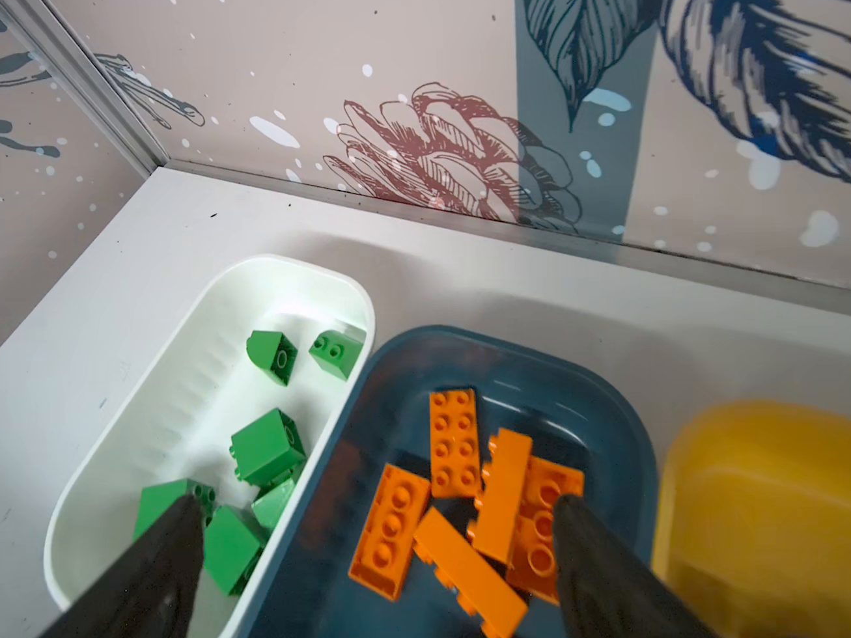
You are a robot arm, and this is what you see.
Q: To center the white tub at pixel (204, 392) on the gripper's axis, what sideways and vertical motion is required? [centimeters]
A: 14.5 cm to the left and 17.3 cm down
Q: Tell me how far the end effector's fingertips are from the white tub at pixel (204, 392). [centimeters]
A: about 32.1 cm
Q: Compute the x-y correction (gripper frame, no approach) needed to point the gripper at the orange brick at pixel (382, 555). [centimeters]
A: 0.5 cm to the right and 18.2 cm down
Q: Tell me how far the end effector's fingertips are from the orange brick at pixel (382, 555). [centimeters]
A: about 20.9 cm
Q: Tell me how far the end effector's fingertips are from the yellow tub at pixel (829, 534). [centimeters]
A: about 27.5 cm
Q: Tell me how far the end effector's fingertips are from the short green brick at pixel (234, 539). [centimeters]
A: about 23.4 cm
